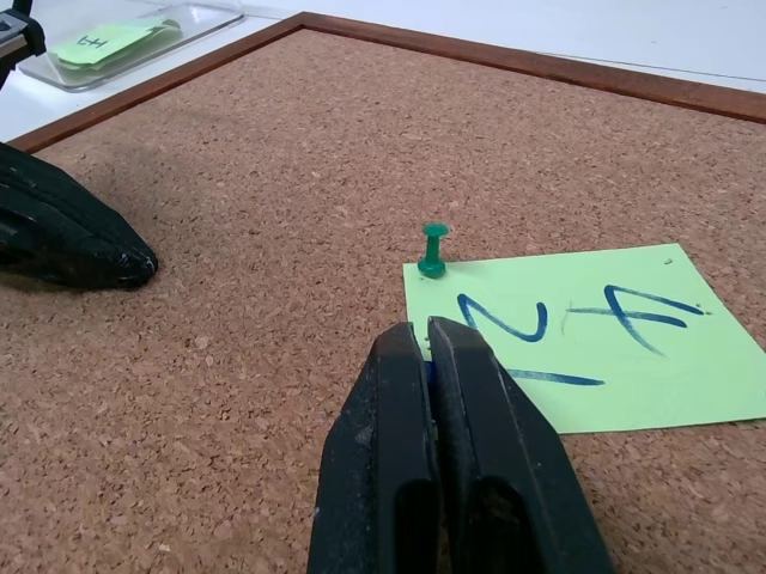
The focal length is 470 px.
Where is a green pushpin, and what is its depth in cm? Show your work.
Pixel: (431, 252)
Opposite edges: (430, 277), (436, 222)
Span in the image = sqrt((436 - 430)^2 + (277 - 222)^2) = 55 px
Real span ≈ 1.5 cm
Distance from the camera = focal length * real span / span in the image = 470 * 1.5 / 55 = 12.8 cm
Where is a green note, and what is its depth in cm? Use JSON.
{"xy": [588, 334], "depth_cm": 11.1}
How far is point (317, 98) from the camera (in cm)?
21.7
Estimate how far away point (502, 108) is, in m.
0.191
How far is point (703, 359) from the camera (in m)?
0.103
